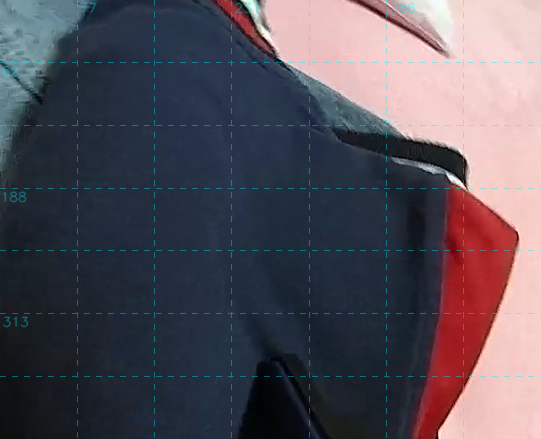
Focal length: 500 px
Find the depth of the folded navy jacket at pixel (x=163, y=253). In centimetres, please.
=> about 9.9 cm
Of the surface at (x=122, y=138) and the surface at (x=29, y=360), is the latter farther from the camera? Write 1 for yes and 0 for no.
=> 0
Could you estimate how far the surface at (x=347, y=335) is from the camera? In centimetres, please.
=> about 12.5 cm
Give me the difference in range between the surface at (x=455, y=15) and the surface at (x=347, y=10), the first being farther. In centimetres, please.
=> about 18.4 cm
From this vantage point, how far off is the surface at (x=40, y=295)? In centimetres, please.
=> about 8.6 cm
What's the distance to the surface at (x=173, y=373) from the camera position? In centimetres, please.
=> about 8.9 cm
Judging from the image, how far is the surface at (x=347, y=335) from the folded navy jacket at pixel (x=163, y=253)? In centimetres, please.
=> about 5.4 cm
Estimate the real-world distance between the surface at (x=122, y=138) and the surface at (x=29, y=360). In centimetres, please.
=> about 5.3 cm
